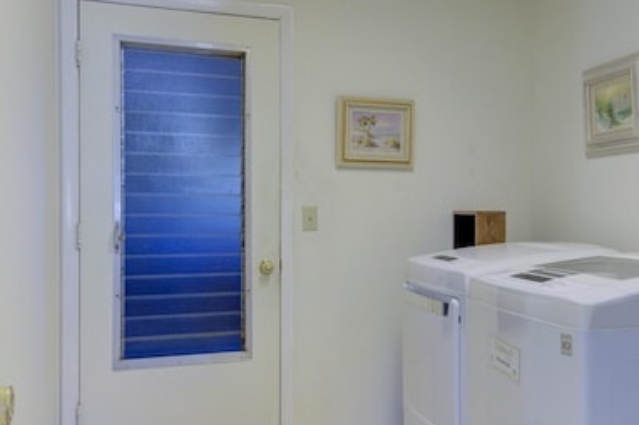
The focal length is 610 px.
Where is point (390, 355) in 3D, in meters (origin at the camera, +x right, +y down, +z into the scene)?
(0.34, 0.68, 2.87)

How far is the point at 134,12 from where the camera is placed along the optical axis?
2.63m

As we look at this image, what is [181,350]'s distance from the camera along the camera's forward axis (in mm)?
2657

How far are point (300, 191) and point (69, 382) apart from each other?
1230 mm

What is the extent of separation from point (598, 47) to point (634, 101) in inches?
15.0

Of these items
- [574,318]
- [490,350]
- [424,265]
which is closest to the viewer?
[574,318]

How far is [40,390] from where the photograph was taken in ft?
7.23

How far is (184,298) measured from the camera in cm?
267

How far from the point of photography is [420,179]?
293 centimetres

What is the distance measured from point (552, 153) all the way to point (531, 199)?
0.91ft

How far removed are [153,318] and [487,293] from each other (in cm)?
151

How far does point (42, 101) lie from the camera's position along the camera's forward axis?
228 cm

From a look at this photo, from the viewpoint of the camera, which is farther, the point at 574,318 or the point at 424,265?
the point at 424,265

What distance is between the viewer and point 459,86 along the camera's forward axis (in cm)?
299

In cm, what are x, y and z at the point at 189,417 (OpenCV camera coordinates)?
(-55, 88, 264)

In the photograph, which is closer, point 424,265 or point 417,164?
point 424,265

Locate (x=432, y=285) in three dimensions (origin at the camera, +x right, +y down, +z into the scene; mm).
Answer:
(411, 264, 2174)

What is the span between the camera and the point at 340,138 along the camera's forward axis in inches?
111

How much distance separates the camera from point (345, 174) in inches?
112

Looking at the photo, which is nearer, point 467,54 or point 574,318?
point 574,318

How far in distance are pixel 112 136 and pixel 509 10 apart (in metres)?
2.00

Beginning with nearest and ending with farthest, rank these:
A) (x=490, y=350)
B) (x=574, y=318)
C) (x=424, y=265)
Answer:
(x=574, y=318), (x=490, y=350), (x=424, y=265)

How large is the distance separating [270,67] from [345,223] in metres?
0.77
